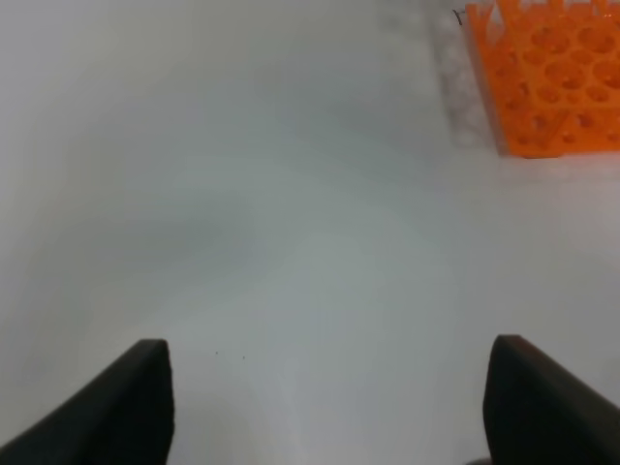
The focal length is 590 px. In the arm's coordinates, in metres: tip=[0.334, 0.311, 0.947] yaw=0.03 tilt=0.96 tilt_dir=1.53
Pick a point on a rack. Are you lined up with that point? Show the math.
Rack: pixel (552, 78)
Going straight down, the gripper lands: below the picture
Offset right in the picture ~ 0.182 m
Offset up in the picture ~ 0.272 m
Picture right, in the arm's axes = (cos(yaw), sin(yaw)) = (cos(0.03), sin(0.03)) = (1.000, 0.030)
Picture up, in the arm's axes = (-sin(yaw), cos(yaw)) = (-0.030, 1.000)
Move = offset right * picture right + offset up * picture up = 0.182 * (1.000, 0.030) + 0.272 * (-0.030, 1.000) = (0.174, 0.277) m
Goal = tip + move = (0.334, 0.311) + (0.174, 0.277) = (0.508, 0.588) m
Distance to move = sqrt(0.174**2 + 0.277**2) = 0.327 m
Lined up (within 0.02 m)? 0.327 >= 0.02, so no
